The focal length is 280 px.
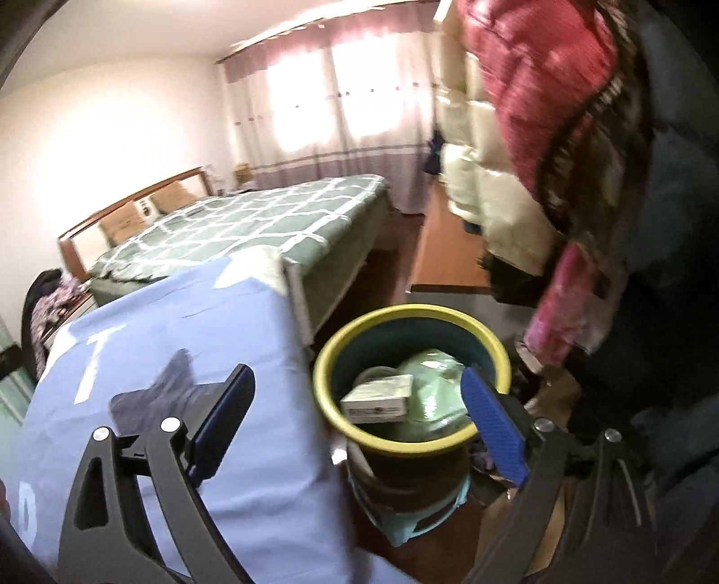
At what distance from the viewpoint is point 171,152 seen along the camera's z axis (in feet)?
7.492

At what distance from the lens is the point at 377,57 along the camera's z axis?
2.115 metres

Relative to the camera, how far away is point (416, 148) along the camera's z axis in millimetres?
2562

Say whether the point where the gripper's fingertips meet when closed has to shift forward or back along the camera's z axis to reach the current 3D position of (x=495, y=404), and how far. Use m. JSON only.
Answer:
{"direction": "back", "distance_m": 0.049}

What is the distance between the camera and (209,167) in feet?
9.189

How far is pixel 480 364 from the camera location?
1.120ft

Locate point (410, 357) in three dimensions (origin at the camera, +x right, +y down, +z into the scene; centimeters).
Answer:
(8.7, 10.2, 42.9)

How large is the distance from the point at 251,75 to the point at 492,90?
12.353ft

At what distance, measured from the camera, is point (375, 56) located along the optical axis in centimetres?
211.9

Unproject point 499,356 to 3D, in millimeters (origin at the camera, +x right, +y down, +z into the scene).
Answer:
(173, 77, 298)

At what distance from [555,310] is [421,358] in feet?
0.719

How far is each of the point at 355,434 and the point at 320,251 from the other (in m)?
0.913

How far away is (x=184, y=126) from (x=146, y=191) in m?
0.992

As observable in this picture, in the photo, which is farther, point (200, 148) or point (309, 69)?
point (200, 148)

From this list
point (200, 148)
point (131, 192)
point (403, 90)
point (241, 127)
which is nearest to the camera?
point (131, 192)

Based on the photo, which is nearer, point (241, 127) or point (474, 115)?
point (474, 115)

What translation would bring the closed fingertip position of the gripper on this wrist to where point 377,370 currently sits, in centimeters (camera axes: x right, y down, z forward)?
(3.0, 8.2, 28.6)

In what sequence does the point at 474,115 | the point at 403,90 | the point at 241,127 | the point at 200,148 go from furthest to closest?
the point at 241,127, the point at 200,148, the point at 403,90, the point at 474,115

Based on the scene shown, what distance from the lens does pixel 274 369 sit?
0.905 ft

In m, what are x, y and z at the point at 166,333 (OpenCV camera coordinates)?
(-0.294, 0.061, 0.351)

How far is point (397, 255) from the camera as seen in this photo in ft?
7.630

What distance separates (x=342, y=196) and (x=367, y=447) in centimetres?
160.3

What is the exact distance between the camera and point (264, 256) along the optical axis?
50.2cm

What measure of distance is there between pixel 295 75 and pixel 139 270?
2747mm

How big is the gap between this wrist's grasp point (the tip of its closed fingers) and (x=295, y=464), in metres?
0.122

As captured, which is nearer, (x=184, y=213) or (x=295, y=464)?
(x=295, y=464)

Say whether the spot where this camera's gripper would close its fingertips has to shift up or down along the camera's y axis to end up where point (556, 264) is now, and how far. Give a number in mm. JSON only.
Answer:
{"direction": "up", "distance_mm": 75}
